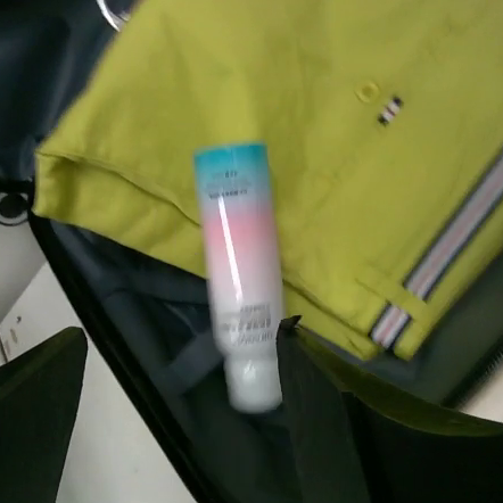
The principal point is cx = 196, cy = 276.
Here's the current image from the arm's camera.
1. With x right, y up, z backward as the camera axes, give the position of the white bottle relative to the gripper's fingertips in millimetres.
(28, 77, -126)
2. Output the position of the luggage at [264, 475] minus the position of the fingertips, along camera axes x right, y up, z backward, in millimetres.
(42, -89, -95)
